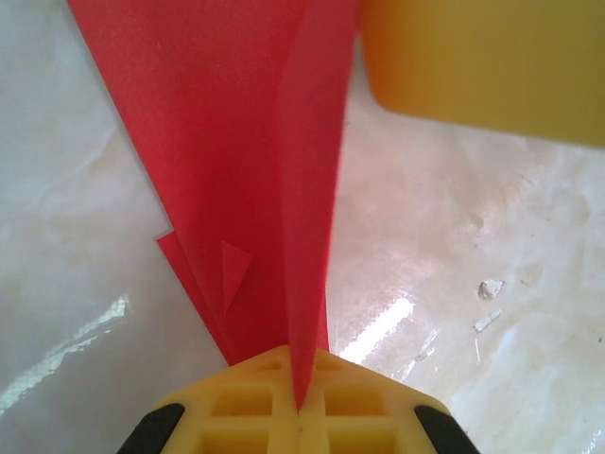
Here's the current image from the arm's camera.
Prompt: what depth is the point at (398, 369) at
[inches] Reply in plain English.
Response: Somewhere near 4.1 inches.

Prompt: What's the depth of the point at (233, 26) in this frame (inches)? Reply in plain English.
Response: It's roughly 3.7 inches from the lens.

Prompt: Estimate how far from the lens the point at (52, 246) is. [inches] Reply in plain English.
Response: The point at (52, 246) sits about 3.2 inches away.

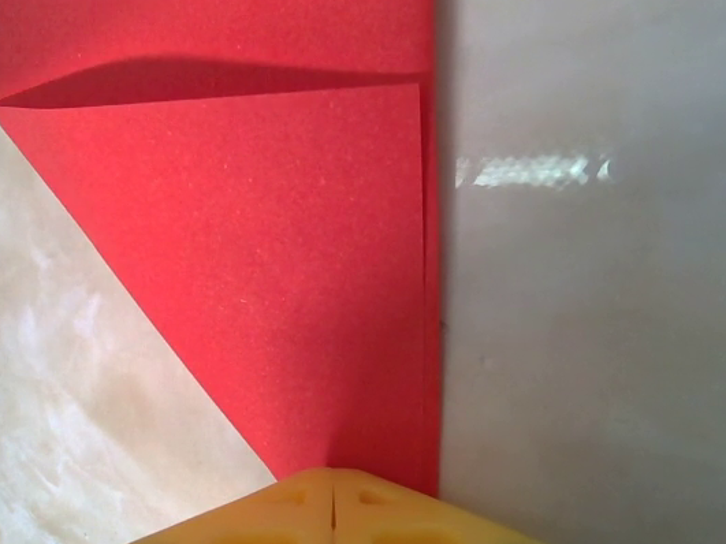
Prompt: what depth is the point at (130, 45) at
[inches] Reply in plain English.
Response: Somewhere near 3.7 inches.

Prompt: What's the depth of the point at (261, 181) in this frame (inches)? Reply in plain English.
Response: It's roughly 3.3 inches from the lens.

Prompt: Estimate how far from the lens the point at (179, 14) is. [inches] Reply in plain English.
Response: The point at (179, 14) sits about 3.4 inches away.

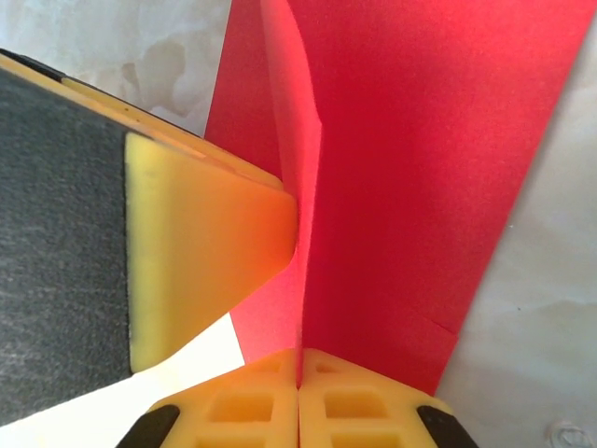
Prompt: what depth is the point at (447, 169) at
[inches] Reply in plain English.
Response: Somewhere near 3.1 inches.

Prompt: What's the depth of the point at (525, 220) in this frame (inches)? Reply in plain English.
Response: It's roughly 2.9 inches from the lens.

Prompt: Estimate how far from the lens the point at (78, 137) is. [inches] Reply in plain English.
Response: The point at (78, 137) sits about 1.8 inches away.

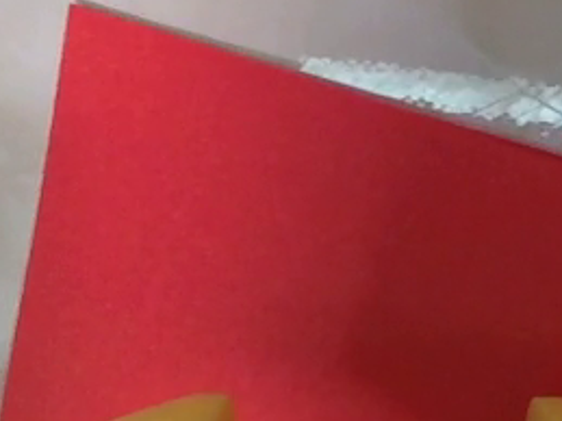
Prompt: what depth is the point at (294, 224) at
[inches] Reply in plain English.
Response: Somewhere near 4.2 inches.

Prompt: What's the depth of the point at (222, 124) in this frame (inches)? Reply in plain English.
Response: It's roughly 4.4 inches from the lens.

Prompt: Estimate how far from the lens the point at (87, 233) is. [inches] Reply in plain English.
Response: The point at (87, 233) sits about 5.0 inches away.

